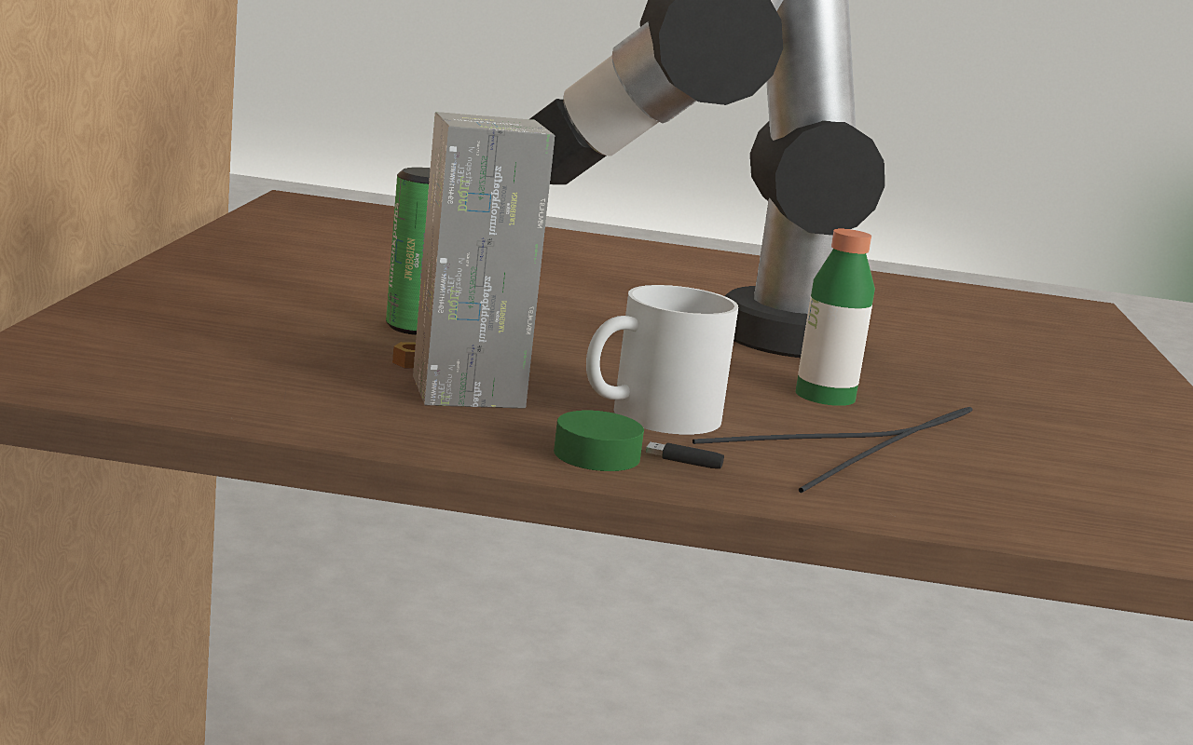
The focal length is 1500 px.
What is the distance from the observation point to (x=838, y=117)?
1.293 meters

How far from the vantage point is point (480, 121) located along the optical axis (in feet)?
3.501

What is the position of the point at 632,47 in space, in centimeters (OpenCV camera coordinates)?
(2.9, -25.9, 119.7)

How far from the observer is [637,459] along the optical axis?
40.06 inches

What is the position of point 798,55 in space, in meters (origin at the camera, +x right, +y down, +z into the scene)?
(0.171, -0.269, 1.274)

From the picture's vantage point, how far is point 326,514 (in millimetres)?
2814

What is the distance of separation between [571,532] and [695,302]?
69.63 inches

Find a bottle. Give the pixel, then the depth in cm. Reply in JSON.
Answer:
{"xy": [837, 322], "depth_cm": 118.3}

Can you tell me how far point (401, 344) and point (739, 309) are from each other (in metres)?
0.326

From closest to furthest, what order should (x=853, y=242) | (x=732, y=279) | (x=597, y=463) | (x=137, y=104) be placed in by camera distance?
(x=597, y=463) < (x=853, y=242) < (x=137, y=104) < (x=732, y=279)

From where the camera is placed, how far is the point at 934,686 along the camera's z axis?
2.433 m

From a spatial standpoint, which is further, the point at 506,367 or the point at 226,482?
the point at 226,482

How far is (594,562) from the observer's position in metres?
2.748

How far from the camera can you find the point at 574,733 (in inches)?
85.30

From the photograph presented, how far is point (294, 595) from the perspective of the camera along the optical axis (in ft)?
8.141

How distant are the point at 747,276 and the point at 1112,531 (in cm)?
67.8

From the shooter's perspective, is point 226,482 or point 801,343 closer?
point 801,343

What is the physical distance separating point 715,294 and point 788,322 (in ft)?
0.665
